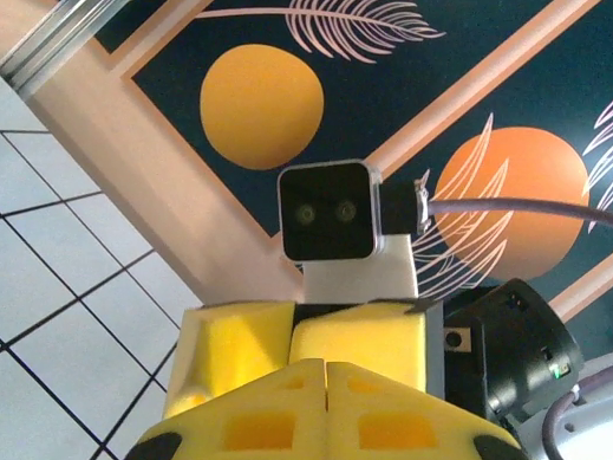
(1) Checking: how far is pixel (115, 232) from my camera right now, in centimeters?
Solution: Depth: 56.8 centimeters.
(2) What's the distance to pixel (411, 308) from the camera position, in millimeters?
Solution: The depth is 135 millimeters.
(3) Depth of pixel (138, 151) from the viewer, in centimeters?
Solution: 68.8 centimeters, roughly.
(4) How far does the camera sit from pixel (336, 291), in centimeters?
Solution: The depth is 20.0 centimeters.
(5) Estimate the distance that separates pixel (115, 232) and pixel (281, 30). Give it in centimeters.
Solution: I'd say 35.3 centimeters.
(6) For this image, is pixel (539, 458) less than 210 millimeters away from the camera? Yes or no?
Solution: No
